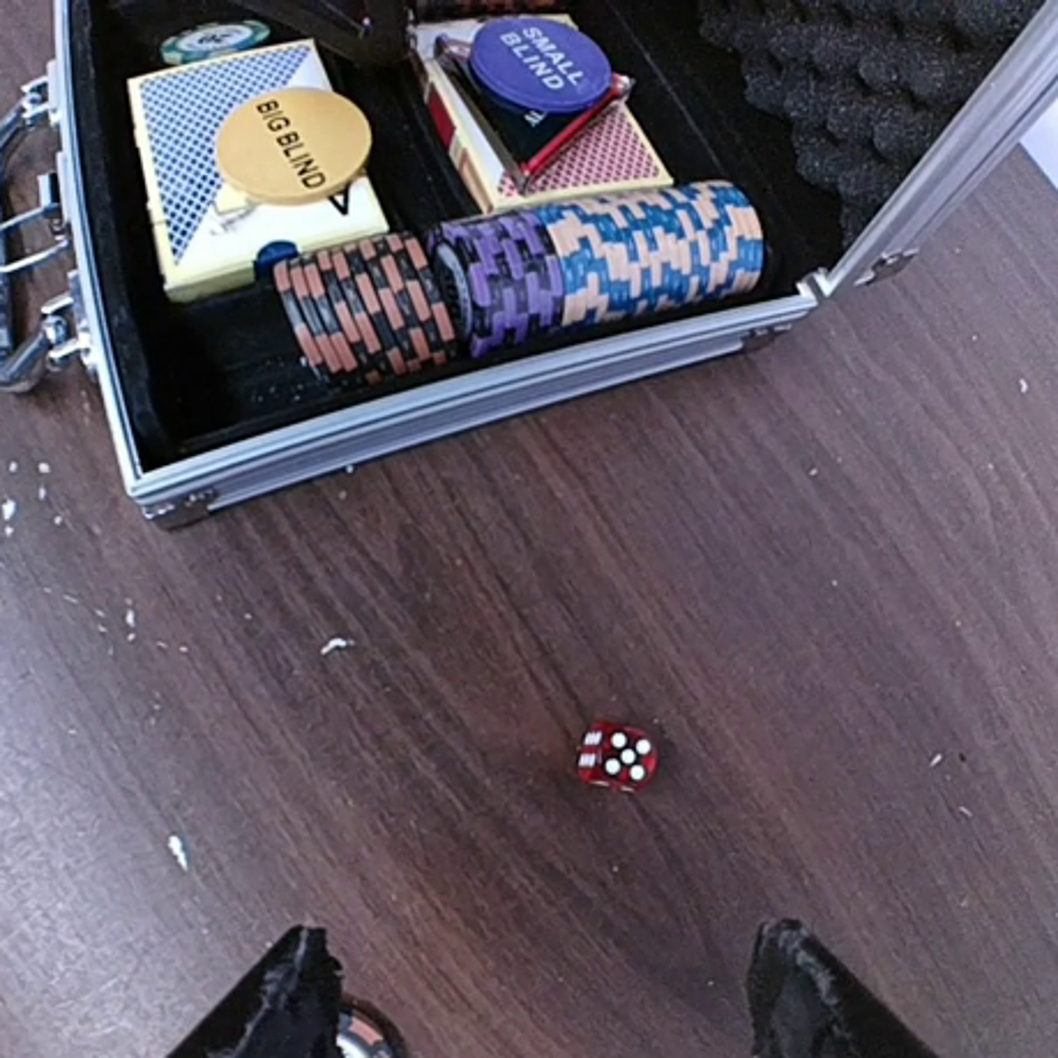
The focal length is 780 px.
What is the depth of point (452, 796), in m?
0.20
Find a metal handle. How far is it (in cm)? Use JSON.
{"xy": [12, 367], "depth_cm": 17.7}
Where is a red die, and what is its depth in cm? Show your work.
Pixel: (618, 754)
Opposite edges: (579, 748), (655, 765)
Apparent size = sqrt((655 - 579)**2 + (765 - 748)**2) = 78 px
Physical size ~ 2.1 cm
Distance from the camera = focal length * physical size / apparent size = 780 * 2.1 / 78 = 21.0 cm
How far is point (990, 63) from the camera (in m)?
0.14
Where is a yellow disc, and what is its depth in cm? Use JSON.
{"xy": [296, 144], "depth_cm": 20.0}
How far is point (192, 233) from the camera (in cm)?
19.0
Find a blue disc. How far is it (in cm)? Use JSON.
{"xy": [535, 63], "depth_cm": 21.8}
